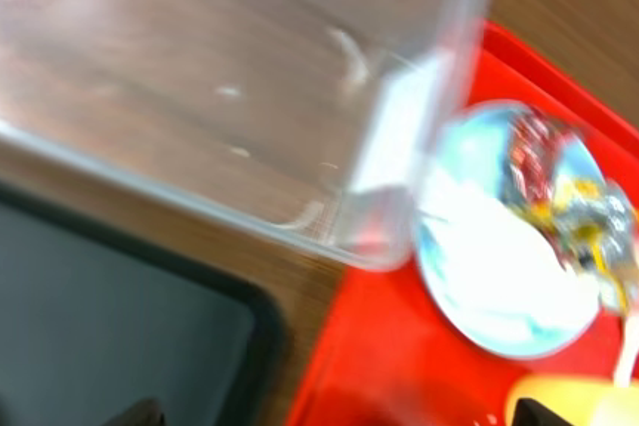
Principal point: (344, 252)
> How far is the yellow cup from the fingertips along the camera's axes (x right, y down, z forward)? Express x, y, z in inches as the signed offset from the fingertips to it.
[6.7, 2.5, 7.7]
